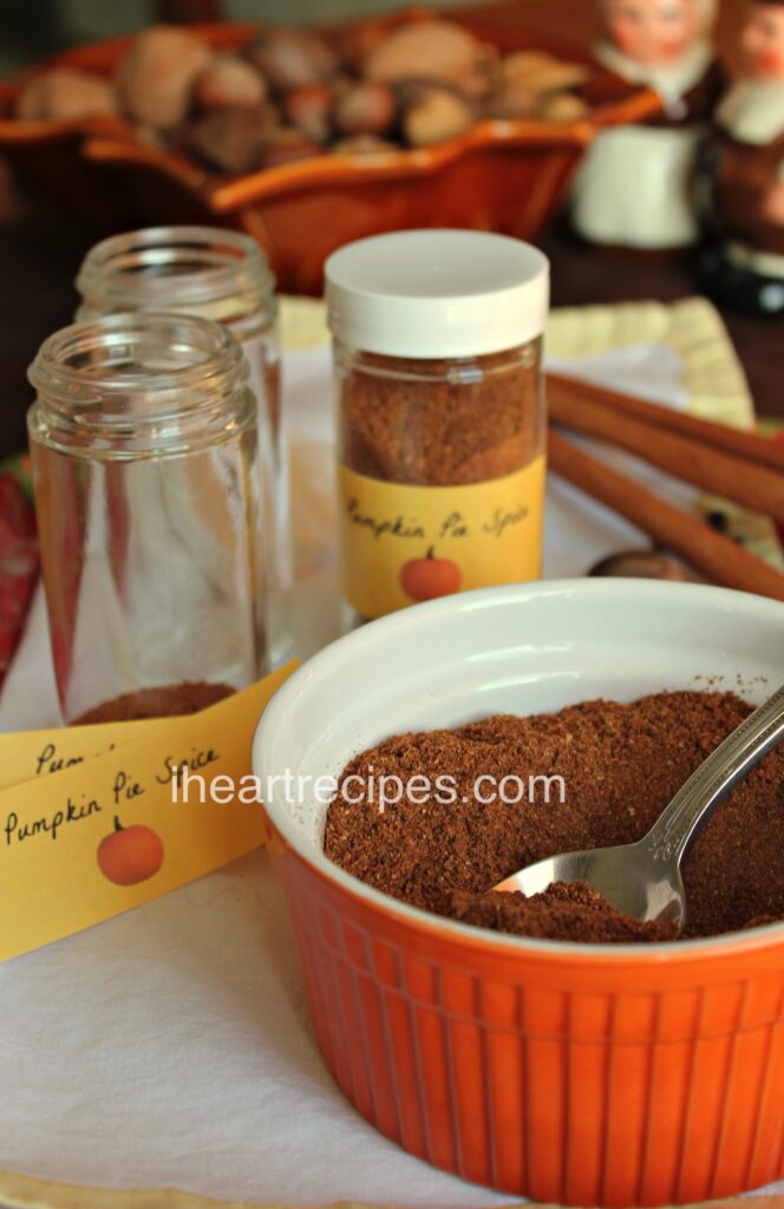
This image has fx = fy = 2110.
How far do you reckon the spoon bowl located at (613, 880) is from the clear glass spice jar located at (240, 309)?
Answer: Approximately 18.1 centimetres.
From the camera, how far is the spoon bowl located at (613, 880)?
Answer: Approximately 38.7 centimetres.
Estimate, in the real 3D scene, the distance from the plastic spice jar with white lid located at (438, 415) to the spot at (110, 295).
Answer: Approximately 9.2 centimetres.
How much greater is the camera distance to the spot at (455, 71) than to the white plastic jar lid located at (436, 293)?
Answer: Approximately 23.9 centimetres.
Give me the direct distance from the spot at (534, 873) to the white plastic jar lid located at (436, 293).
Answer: Approximately 12.4 centimetres.
